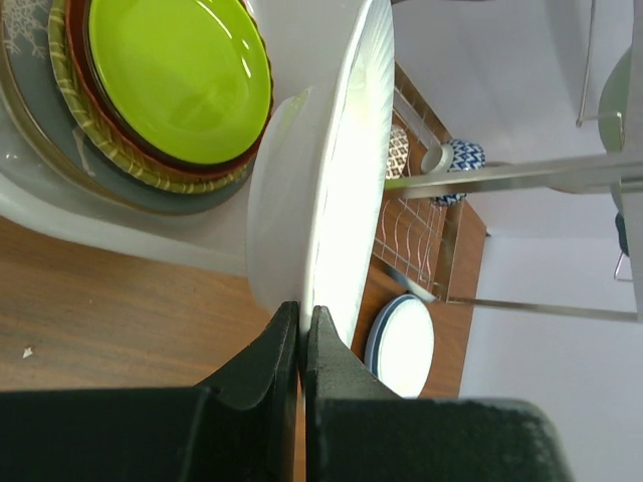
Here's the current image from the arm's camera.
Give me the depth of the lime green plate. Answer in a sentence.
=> It's 29.1 cm away.
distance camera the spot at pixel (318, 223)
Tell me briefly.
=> Estimated at 12.1 cm.
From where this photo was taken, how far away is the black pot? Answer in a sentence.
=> I don't see a black pot.
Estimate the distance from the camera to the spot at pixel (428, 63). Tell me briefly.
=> Roughly 57.1 cm from the viewpoint.
